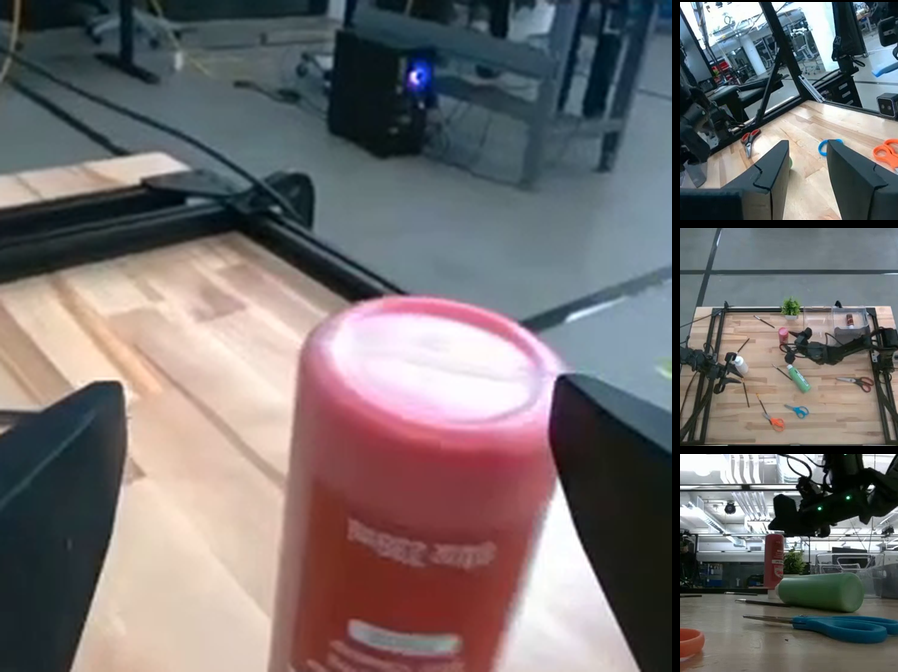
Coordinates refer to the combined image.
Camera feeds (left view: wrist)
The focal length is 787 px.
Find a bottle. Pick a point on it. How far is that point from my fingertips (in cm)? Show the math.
Where the fingertips would meet: at (360, 419), depth ≈ 10.9 cm
Bottle: at (412, 511), depth ≈ 12.4 cm
Ahead = object depth − fingertip depth = 12.4 − 10.9 = 1.5 cm
Right of the fingertips ≈ 1.0 cm
Down from the fingertips ≈ 1.7 cm
Straight-line distance = √(ahead² + right² + down²) = √(1.5² + 1.0² + 1.7²) = 2.5 cm
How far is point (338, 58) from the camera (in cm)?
350.3
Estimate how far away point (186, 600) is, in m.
0.28
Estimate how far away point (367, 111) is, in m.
3.42
